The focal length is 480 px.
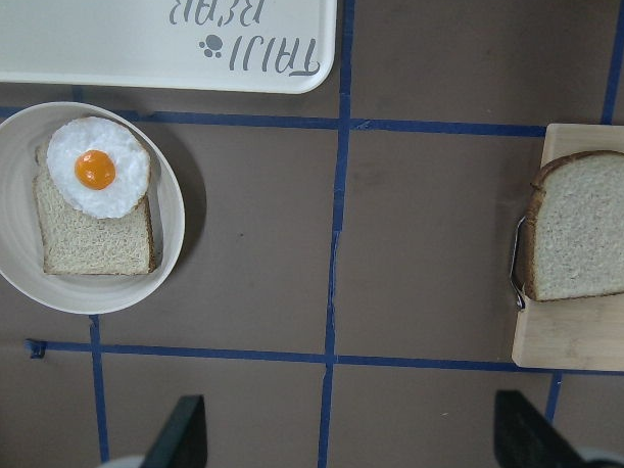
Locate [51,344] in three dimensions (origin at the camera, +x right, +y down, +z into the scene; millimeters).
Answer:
(-273, 116, 498)

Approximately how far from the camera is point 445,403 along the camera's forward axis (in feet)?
1.65

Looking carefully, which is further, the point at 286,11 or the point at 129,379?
the point at 129,379

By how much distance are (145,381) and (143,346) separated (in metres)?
0.04

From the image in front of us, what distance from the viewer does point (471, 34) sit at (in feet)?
1.35

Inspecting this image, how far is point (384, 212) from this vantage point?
0.45m

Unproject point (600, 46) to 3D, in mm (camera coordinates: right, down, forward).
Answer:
(252, -164, 413)

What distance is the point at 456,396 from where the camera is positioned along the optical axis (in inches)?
19.75

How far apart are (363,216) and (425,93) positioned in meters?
0.12

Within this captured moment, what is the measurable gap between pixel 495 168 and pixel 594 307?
0.17m

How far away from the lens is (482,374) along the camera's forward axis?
1.622 feet

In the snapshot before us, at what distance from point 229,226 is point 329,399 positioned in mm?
213

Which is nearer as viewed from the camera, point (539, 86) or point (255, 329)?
point (539, 86)

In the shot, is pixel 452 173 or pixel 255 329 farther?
pixel 255 329

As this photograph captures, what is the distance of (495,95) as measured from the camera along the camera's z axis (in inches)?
16.76

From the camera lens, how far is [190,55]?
420 millimetres

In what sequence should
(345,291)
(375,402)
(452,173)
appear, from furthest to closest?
(375,402), (345,291), (452,173)

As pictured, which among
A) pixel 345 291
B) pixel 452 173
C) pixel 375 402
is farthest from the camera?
pixel 375 402

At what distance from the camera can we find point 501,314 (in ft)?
1.57

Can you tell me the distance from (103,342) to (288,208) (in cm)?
24.2

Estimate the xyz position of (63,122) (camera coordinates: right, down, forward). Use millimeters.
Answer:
(-223, -101, 426)

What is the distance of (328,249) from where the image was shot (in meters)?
0.47

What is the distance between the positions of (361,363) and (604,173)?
0.29 m
